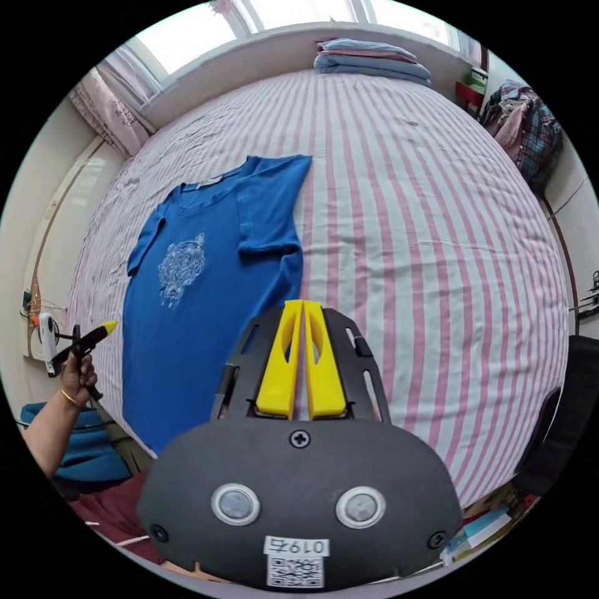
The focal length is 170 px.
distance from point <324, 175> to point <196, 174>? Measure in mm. About 414 millimetres, straight-line.
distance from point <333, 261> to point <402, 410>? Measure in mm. About 239 millimetres, straight-line.
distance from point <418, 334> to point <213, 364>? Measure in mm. About 319 millimetres, straight-line.
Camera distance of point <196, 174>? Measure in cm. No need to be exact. About 40 centimetres from the camera.
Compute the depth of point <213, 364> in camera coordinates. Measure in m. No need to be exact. Close to 0.26 metres.
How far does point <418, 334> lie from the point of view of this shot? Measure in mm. About 203 millimetres from the camera.
